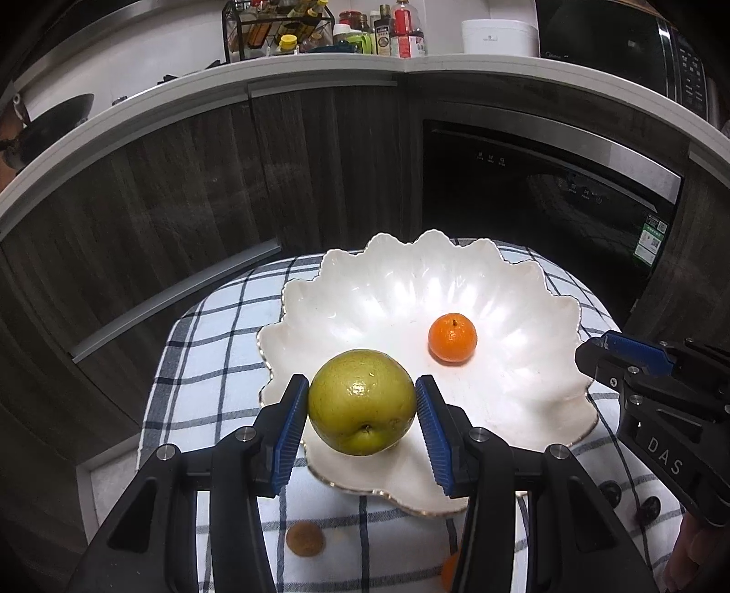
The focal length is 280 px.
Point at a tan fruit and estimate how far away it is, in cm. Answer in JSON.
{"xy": [305, 538], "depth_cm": 13.8}
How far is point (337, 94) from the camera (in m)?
0.46
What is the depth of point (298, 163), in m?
0.51
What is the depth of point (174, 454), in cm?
6.2
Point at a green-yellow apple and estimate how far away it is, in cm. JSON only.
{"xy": [363, 401], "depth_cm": 10.0}
